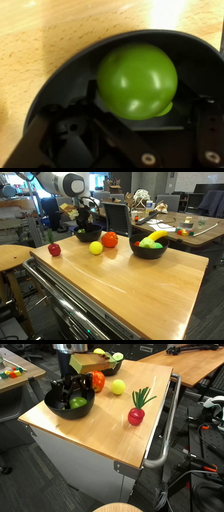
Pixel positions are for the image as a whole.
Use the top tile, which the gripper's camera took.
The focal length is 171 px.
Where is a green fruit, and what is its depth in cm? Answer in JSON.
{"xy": [139, 77], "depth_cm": 12.6}
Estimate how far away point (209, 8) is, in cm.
16.9
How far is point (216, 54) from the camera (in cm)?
13.3
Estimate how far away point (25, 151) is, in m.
0.078
